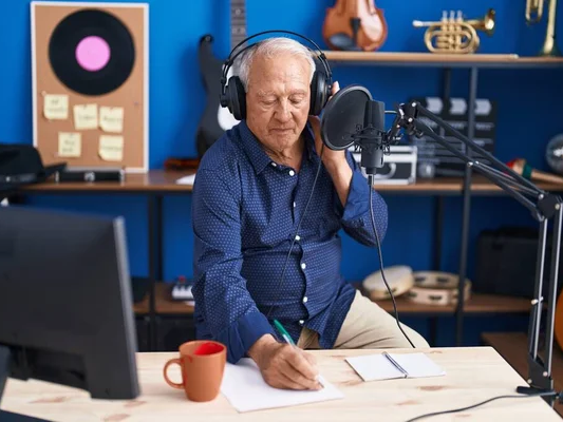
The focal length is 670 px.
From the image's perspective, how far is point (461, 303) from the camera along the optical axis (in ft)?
8.73

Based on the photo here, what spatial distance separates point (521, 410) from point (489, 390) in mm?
78

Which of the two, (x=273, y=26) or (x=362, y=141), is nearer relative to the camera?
(x=362, y=141)

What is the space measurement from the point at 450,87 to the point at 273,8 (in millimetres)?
841

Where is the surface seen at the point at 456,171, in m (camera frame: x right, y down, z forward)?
(0.73, -0.16, 2.76)

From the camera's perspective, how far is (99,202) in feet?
9.64

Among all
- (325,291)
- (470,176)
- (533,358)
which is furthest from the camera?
(470,176)

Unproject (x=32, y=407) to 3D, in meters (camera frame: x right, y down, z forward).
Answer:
(-0.40, 0.32, 1.06)

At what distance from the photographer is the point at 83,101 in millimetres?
2810

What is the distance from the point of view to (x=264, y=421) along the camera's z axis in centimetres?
104

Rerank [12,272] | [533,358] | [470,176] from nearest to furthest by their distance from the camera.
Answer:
[12,272] < [533,358] < [470,176]

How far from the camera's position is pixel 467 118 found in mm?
2737

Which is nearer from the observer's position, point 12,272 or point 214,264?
point 12,272

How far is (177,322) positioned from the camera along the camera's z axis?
103 inches

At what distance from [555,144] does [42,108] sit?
2.16 m

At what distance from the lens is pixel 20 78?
2.79 m

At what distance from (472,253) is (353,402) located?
6.70 feet

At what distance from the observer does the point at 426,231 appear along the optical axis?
3025mm

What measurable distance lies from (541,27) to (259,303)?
1.91m

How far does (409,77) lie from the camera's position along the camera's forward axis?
289 centimetres

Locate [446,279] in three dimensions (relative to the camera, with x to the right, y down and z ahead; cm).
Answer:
(70, 29, 284)

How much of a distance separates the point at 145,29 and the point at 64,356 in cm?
212

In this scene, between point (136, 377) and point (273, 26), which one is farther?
point (273, 26)
